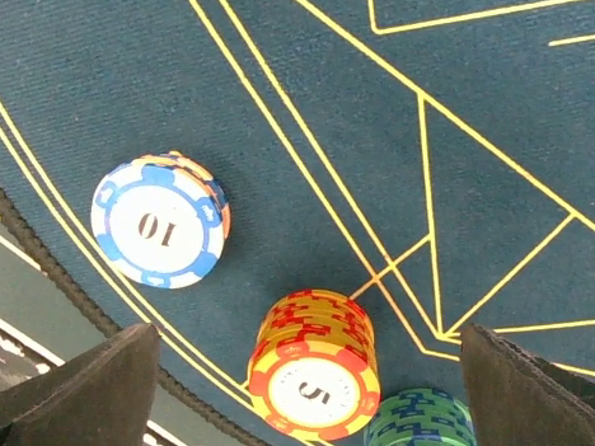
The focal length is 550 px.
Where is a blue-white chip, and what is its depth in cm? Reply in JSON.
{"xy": [154, 215], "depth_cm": 16.2}
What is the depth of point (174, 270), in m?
0.171
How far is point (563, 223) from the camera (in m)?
0.170
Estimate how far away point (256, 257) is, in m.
0.186
